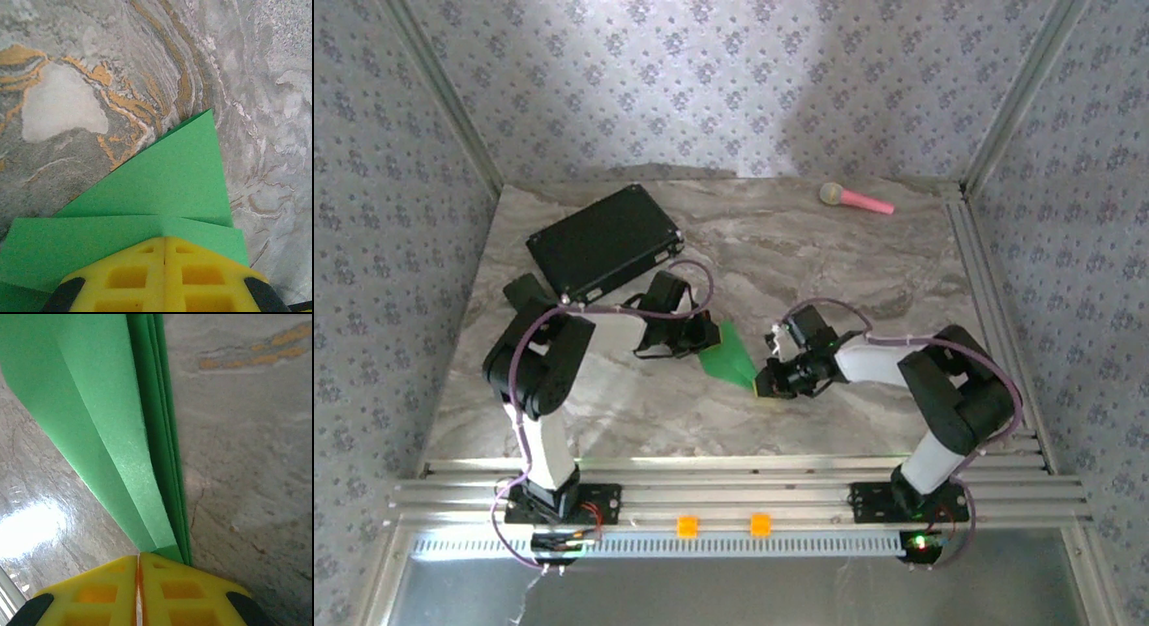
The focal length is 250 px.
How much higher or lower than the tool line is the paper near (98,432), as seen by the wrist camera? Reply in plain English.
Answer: The TCP, moving up or down in the tool frame to center on the paper near (98,432), needs to go 45 mm up.
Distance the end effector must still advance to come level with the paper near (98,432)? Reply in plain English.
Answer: The remaining forward travel before the fingers are even with the paper near (98,432) is 20 mm.
